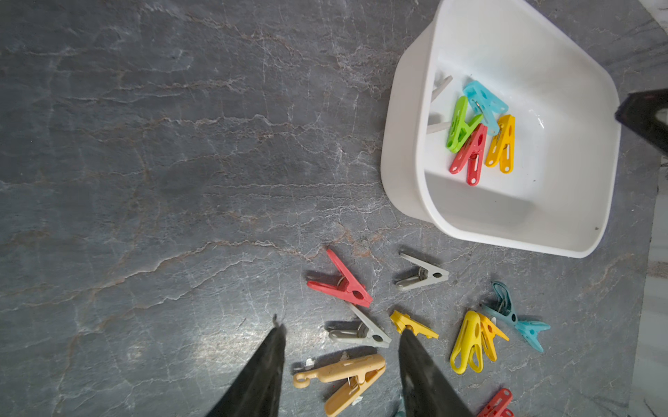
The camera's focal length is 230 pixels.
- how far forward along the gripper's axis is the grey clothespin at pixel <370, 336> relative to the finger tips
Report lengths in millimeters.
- 64 mm
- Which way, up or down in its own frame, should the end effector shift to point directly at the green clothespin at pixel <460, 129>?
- up
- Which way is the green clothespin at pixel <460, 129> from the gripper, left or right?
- right
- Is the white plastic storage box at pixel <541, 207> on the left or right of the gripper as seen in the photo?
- right
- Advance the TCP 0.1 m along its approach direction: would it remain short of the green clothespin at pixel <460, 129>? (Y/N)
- Y
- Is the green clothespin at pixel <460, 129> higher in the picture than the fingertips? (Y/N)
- Y
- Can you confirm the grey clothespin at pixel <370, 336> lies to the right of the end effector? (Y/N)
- Y
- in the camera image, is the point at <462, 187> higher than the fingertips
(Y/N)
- Y
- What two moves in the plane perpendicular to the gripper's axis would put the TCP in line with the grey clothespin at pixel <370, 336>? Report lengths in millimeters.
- right by 25 mm / down by 89 mm
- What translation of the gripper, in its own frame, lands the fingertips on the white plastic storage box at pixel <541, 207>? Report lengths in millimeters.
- right by 233 mm / down by 34 mm / forward by 176 mm
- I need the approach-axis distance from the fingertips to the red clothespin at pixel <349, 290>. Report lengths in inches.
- 2.9 in
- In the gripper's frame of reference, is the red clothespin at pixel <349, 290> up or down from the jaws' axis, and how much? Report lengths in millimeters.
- down by 49 mm
